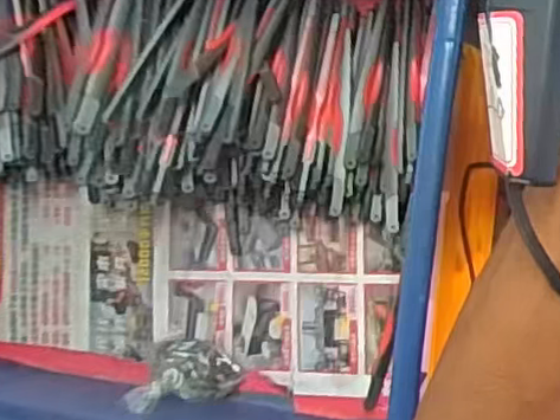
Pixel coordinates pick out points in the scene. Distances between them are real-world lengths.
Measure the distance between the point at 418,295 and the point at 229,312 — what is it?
0.485 ft

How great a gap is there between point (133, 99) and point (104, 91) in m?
0.02

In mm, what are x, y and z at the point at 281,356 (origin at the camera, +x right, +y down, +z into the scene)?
(5, 85, 464)

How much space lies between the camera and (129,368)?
0.49 metres

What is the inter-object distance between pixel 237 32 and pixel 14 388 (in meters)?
0.23

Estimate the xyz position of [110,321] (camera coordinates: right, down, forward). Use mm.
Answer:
(-93, 64, 499)

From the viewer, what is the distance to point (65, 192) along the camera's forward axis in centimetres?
50.2

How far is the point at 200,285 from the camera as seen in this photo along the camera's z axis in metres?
0.48

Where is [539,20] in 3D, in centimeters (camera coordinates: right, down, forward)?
(8.3, -6.2, 22.6)

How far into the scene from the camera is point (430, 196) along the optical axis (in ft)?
1.17

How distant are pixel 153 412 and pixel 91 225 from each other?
12.1 centimetres

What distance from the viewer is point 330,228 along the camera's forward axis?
44.5 centimetres

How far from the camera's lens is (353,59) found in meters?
0.41

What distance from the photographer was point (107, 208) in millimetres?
494

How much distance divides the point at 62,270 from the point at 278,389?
153 mm

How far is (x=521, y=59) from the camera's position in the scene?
0.23 metres

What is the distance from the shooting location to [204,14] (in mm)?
427
